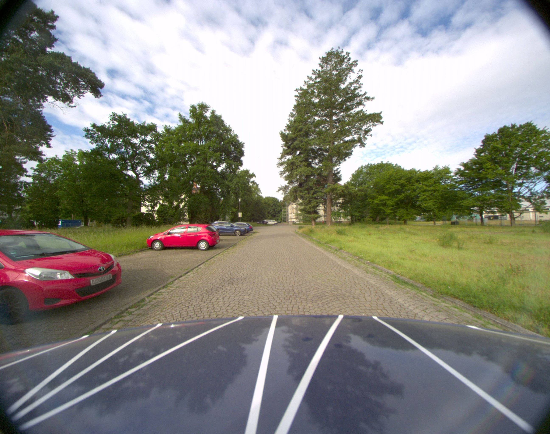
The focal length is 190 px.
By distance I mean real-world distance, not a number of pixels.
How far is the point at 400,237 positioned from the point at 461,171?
63.2 ft

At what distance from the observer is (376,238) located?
14.7 metres

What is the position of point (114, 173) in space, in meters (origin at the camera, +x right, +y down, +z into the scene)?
(-19.43, -5.53, 23.17)

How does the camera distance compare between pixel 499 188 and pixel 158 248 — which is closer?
pixel 158 248

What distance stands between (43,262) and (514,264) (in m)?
12.8

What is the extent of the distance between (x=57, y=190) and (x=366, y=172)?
70565 millimetres

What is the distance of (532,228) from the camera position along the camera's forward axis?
60.8 ft

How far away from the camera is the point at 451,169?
1222 inches

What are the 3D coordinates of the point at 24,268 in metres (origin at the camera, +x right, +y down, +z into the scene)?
(-4.35, 0.86, 3.34)

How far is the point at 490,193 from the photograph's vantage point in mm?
20824

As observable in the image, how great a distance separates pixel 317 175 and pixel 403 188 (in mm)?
15544

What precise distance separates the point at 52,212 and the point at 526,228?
69.8 m

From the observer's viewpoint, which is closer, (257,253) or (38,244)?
(38,244)

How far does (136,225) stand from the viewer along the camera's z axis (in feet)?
126

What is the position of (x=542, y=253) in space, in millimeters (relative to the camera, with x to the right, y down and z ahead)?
(10910, 1403, 7903)

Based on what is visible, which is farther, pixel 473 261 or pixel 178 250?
pixel 178 250

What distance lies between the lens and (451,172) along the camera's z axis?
1187 inches

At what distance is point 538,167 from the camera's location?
775 inches

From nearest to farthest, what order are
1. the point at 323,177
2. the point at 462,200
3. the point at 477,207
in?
the point at 477,207
the point at 462,200
the point at 323,177

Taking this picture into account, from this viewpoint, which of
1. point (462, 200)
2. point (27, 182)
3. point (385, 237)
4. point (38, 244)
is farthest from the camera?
point (27, 182)

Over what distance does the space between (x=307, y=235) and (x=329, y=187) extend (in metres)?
15.6

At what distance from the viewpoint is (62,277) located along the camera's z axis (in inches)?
135

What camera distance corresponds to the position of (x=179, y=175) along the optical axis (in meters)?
40.0
